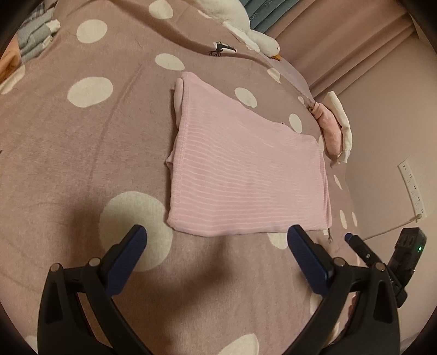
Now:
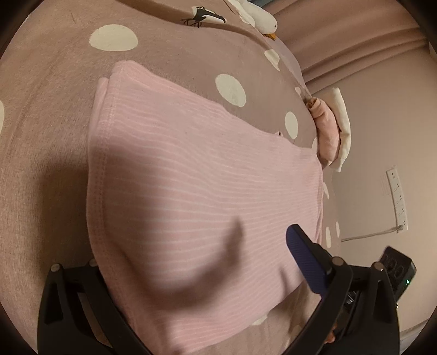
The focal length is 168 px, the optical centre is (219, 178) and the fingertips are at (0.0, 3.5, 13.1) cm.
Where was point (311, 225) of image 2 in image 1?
[318, 188]
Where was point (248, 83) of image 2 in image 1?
[257, 93]
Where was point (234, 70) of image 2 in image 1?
[246, 85]
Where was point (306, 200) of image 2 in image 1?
[311, 168]
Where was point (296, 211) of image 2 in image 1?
[302, 174]
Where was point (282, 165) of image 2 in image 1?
[286, 141]
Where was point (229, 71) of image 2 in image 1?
[243, 86]
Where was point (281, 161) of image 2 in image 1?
[285, 139]
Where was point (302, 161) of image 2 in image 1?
[303, 142]
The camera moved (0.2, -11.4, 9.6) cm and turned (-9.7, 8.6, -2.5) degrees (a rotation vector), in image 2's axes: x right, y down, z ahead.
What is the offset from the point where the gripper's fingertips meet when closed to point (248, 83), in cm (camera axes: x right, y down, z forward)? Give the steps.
Same point in image 1: (257, 93)
Lens distortion: too large to triangulate
Depth ≈ 27.7 cm
Right of the camera ≈ 5.6 cm
Down from the camera ≈ -17.9 cm
Offset = (right, down, depth) − fingertips = (5.6, -17.9, 27.7) − (0.0, 3.5, 13.1) = (5.6, -21.4, 14.6) cm
If I closed now, would that point be between the fingertips? no
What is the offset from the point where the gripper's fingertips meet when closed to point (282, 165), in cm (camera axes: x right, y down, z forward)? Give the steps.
Same point in image 1: (286, 141)
Lens distortion: too large to triangulate
Depth ≈ 24.9 cm
Right of the camera ≈ 9.8 cm
Down from the camera ≈ -2.1 cm
Offset = (right, down, depth) − fingertips = (9.8, -2.1, 24.9) − (0.0, 3.5, 13.1) = (9.8, -5.6, 11.8) cm
If I closed now, would that point be between the fingertips? no
